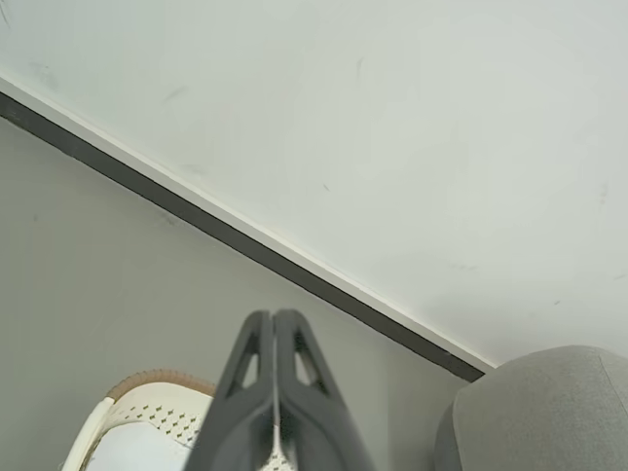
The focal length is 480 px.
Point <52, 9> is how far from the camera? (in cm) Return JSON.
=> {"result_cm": 66.3}
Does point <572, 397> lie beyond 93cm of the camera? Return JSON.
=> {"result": false}
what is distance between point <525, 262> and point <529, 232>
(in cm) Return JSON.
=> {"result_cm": 6.4}
